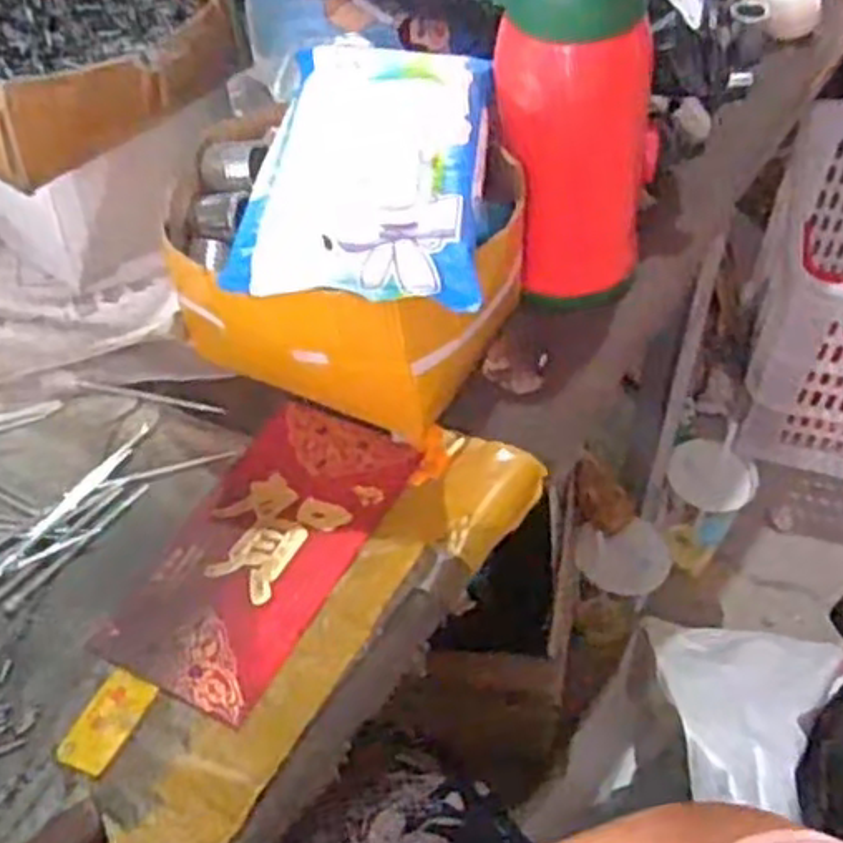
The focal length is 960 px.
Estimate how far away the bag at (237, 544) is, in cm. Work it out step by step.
Opposite edges: (353, 421), (165, 692)
True size ≈ 16.1 cm
Size in pixels = √((353 - 165)² + (692 - 421)²) = 330 px
Depth = focal length × true size / size in pixels = 960 × 16.1 / 330 = 46.8 cm
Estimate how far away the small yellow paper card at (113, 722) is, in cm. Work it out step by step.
Opposite edges: (138, 677), (74, 771)
True size ≈ 4.9 cm
Size in pixels = √((138 - 74)² + (771 - 677)²) = 114 px
Depth = focal length × true size / size in pixels = 960 × 4.9 / 114 = 41.3 cm
